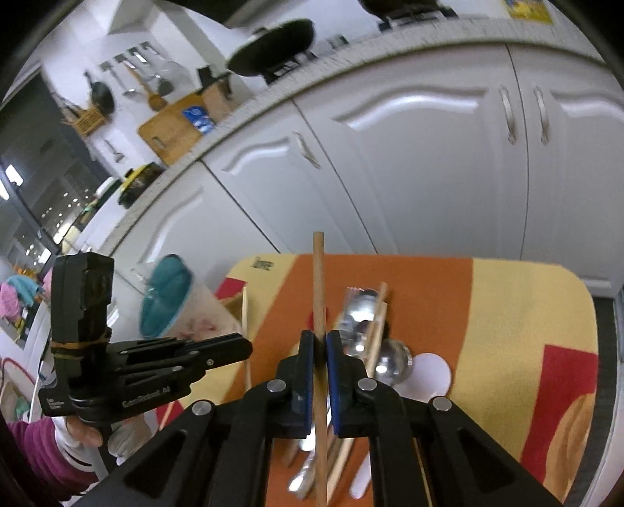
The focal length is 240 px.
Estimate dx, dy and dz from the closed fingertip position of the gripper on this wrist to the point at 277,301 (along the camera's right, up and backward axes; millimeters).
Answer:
(-55, 1, -224)

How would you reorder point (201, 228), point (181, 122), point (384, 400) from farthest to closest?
point (181, 122) → point (201, 228) → point (384, 400)

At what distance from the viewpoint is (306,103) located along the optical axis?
0.415 metres

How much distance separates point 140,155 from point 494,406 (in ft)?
4.976

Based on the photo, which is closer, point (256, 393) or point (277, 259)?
point (256, 393)

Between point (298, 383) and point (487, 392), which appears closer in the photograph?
point (298, 383)

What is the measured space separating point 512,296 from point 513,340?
0.048 meters

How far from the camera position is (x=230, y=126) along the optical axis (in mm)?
514

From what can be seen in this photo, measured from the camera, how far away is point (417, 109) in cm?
33.0

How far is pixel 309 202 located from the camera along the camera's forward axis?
0.691m

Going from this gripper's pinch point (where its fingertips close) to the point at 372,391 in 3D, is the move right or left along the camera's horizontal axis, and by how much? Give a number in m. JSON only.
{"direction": "right", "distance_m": 0.019}

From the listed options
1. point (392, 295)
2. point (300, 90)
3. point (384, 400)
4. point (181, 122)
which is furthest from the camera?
point (181, 122)

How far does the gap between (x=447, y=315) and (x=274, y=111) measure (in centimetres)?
53.7

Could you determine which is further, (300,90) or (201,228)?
(201,228)

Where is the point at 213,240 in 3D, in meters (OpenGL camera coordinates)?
(-0.358, 0.131, -0.798)

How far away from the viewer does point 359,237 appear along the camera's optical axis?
2.388ft

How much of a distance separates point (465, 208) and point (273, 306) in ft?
1.512

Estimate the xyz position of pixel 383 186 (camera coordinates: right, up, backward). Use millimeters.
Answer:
(166, 214, -525)

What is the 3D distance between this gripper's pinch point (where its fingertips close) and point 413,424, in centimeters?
7.5

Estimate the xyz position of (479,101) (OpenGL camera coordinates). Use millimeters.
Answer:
(280, 298, -251)

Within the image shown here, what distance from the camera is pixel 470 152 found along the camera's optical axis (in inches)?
13.53

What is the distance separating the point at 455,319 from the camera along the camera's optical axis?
203 millimetres

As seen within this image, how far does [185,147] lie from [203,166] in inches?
12.68

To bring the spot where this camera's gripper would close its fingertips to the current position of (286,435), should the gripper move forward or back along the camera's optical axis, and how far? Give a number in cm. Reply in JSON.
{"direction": "back", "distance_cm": 6.4}

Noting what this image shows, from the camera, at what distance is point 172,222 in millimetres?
666

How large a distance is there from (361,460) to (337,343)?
5.74 inches

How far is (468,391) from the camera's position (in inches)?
6.17
